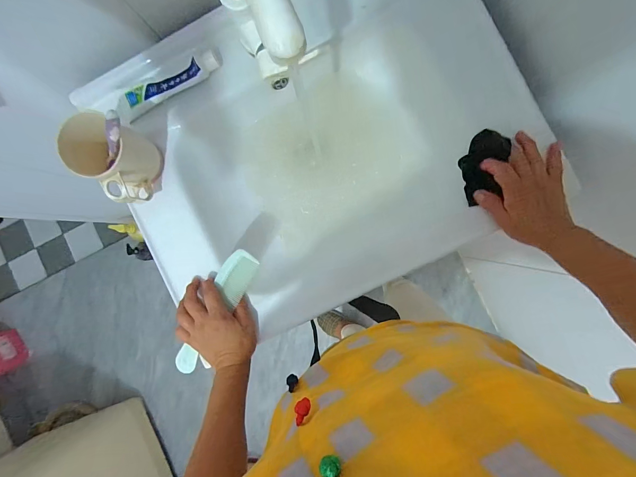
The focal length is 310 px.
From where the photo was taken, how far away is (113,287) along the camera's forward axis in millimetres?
1208

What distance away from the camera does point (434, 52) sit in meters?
0.463

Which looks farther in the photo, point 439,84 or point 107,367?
point 107,367

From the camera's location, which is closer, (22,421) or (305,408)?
(305,408)

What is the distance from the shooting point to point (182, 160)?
0.502 metres

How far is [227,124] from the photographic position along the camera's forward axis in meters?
0.535

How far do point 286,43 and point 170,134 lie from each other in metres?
0.355

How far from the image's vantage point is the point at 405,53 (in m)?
0.476

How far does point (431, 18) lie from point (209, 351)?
57.3cm

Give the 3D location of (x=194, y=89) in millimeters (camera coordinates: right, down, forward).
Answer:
(-197, -238, 500)

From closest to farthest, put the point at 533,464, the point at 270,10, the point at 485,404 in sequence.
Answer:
the point at 533,464 < the point at 485,404 < the point at 270,10

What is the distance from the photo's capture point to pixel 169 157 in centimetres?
49.4

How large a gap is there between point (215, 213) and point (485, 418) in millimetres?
456

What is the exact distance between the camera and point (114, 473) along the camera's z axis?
1.179 m

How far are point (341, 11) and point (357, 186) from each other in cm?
26.5

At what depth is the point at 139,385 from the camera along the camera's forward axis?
4.166 feet

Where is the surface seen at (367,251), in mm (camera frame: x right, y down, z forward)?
(79, 21, 506)

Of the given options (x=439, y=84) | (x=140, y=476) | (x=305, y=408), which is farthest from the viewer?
(x=140, y=476)

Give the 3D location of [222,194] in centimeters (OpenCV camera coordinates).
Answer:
(-16.2, -7.5, 53.3)

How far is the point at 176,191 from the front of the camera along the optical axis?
50.2 cm

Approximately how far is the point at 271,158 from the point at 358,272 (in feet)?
0.838

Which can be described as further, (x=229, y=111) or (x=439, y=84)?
(x=229, y=111)

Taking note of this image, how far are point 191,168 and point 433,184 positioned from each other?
389mm
